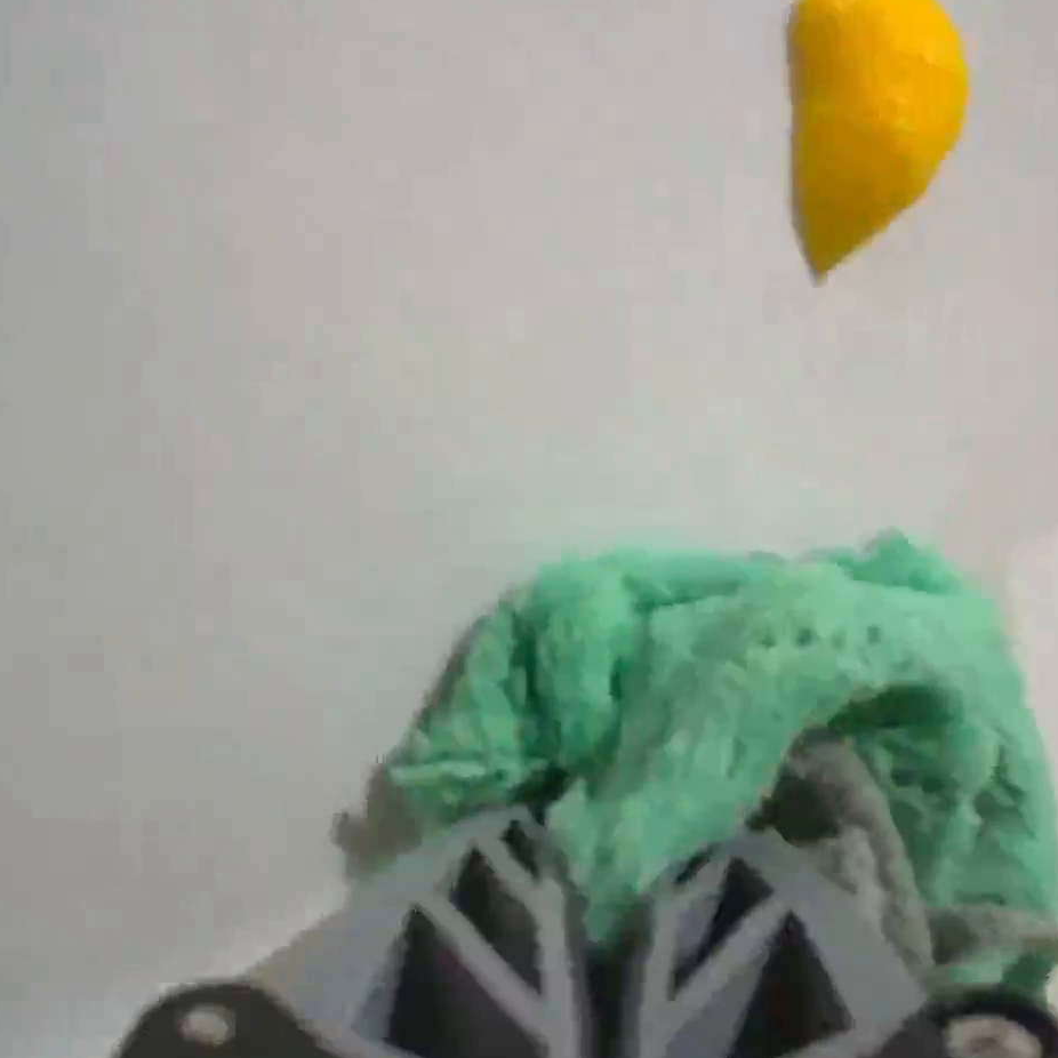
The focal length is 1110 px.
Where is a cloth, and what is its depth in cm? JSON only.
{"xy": [731, 703], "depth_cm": 9.8}
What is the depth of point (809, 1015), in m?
0.08
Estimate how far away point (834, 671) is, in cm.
9.9
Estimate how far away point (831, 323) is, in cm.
14.8
